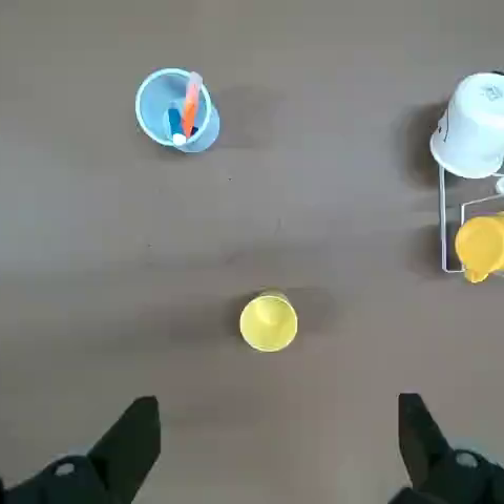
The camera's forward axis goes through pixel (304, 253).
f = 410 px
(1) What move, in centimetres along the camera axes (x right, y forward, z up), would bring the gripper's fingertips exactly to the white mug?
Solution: (20.7, 28.1, 20.9)
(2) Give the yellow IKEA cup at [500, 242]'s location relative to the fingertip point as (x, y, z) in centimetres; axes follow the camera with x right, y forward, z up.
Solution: (22.7, 29.7, 6.8)
